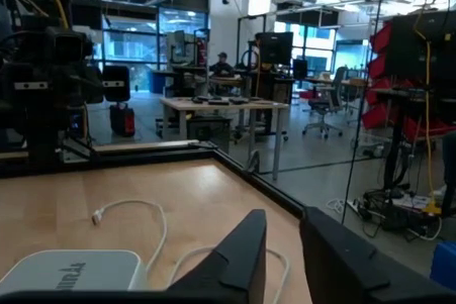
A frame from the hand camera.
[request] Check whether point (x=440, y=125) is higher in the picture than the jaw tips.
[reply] Yes
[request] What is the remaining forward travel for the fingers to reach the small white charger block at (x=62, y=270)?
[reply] 0.030 meters
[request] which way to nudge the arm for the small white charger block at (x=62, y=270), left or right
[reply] Left
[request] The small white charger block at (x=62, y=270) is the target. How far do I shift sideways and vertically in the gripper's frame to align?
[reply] Left: 0.099 meters, down: 0.044 meters
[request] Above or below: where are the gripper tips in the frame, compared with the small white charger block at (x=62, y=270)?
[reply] Above
